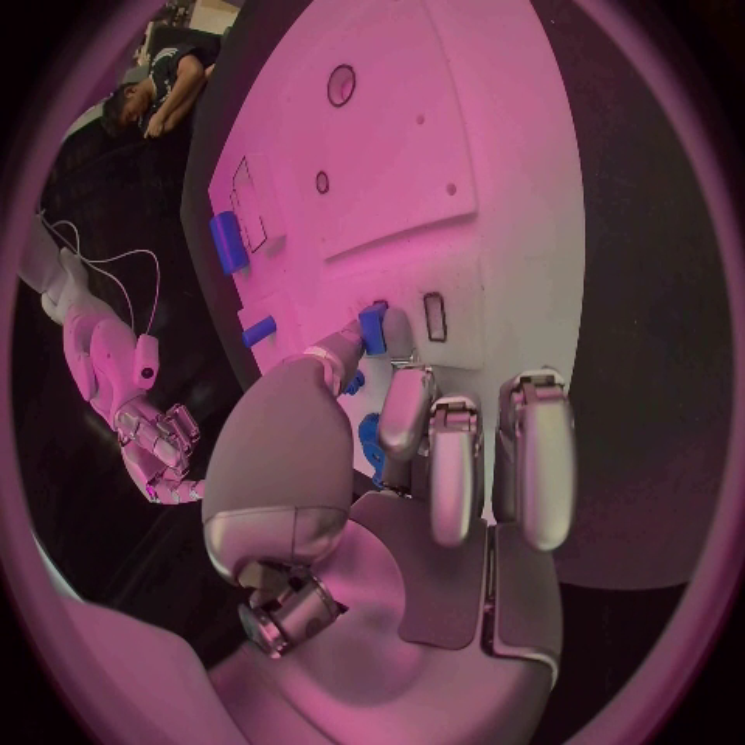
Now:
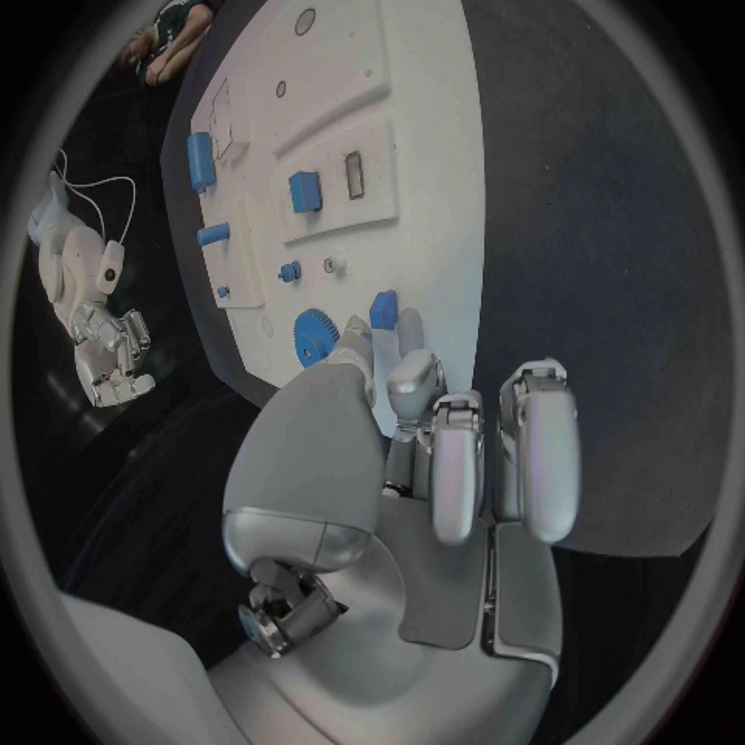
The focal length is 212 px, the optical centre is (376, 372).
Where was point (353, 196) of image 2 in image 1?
[432, 338]
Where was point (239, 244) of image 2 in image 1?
[289, 338]
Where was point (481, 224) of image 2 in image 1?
[564, 378]
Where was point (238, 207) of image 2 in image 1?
[282, 303]
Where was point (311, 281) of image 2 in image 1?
[378, 393]
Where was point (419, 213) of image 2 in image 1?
[505, 362]
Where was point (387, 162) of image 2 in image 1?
[475, 310]
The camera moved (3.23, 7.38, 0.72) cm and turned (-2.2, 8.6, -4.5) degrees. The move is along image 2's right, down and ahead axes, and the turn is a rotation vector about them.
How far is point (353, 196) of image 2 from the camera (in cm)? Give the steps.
Same point in image 1: (432, 338)
Lens distortion: too large to triangulate
Estimated depth ≈ 12.0 cm
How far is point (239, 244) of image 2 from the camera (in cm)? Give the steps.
Same point in image 1: (289, 338)
Lens distortion: too large to triangulate
Estimated depth ≈ 19.8 cm
